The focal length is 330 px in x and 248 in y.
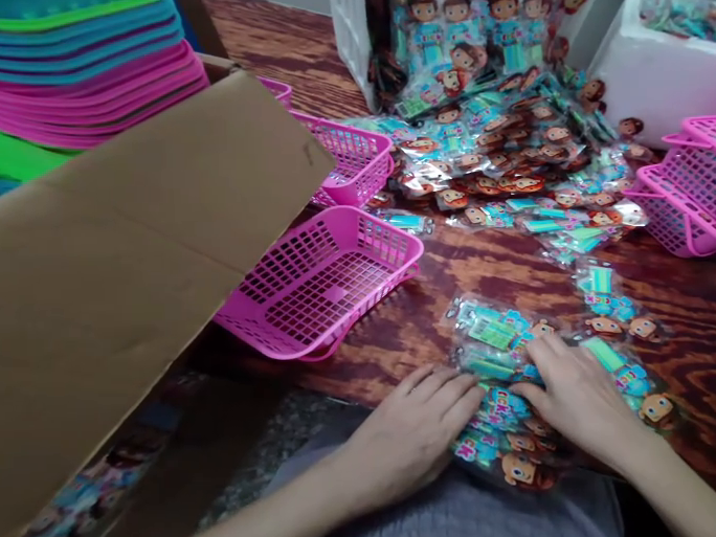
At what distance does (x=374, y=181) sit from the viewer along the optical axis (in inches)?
18.92

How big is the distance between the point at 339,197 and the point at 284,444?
89.9cm

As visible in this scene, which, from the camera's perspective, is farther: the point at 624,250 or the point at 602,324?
the point at 624,250

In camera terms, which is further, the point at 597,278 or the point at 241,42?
the point at 241,42

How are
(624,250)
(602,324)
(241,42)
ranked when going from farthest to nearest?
(241,42) > (624,250) > (602,324)

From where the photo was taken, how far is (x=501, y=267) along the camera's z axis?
442mm

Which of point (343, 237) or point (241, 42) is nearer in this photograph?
point (343, 237)

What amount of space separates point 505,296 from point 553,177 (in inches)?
12.87

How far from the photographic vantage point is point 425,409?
0.30 meters

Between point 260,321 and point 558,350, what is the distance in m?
0.33

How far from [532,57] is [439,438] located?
71.2cm

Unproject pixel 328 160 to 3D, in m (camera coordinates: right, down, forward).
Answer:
(-0.029, -0.151, 0.352)

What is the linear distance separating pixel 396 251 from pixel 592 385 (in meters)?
0.28

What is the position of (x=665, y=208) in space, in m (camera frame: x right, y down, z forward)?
(0.460, -0.119, 0.383)

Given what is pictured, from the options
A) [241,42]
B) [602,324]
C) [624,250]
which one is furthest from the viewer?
[241,42]

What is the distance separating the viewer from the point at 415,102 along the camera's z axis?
1.755 ft

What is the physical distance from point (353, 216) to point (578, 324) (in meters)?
0.35

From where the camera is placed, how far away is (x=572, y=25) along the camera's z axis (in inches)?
18.71

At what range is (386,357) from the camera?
0.40m

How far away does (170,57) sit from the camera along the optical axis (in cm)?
25.4

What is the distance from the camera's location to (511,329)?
0.38m

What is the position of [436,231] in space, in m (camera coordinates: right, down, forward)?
(0.120, -0.077, 0.490)

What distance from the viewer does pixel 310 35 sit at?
0.86 meters
